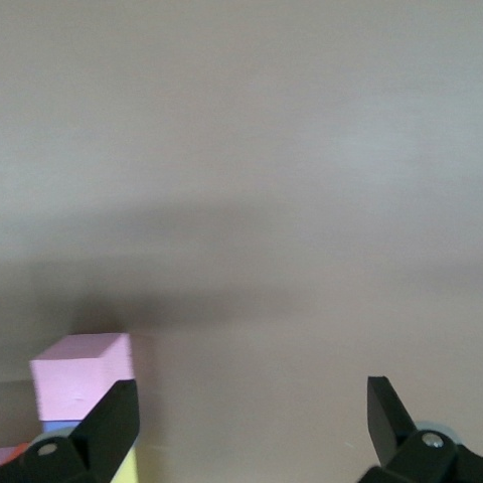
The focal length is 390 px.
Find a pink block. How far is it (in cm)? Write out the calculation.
Pixel: (73, 372)
Edges: (34, 382), (132, 371)
Apparent size = √((132 - 34)² + (382 - 371)²) = 99 px
Physical size ≈ 8.8 cm
Distance from the camera = focal length × physical size / apparent size = 390 × 8.8 / 99 = 34.7 cm
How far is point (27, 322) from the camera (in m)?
0.397
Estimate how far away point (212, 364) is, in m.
0.405
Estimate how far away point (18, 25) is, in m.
0.354
